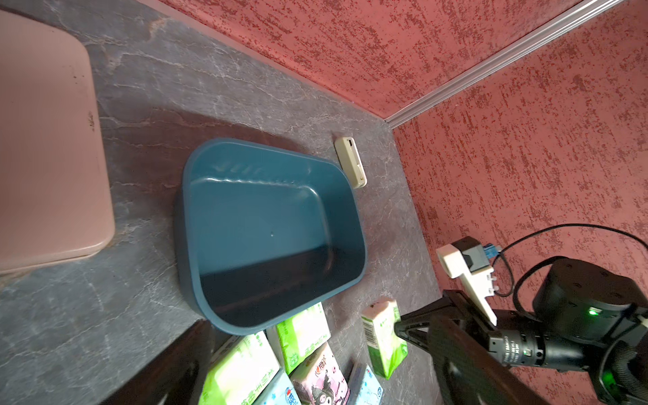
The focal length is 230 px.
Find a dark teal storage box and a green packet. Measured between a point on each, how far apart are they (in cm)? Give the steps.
Dark teal storage box: at (271, 249), depth ≈ 28.9 cm
Green packet: at (388, 348), depth ≈ 28.3 cm
Difference across the image ≈ 18.5 cm
Depth difference = 28.9 − 28.3 = 0.6 cm
Straight-line distance = √(difference across the image² + depth difference²) = √(18.5² + 0.6²) = 18.5 cm
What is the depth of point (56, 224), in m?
0.146
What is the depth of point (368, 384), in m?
0.320
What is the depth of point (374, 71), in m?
0.559
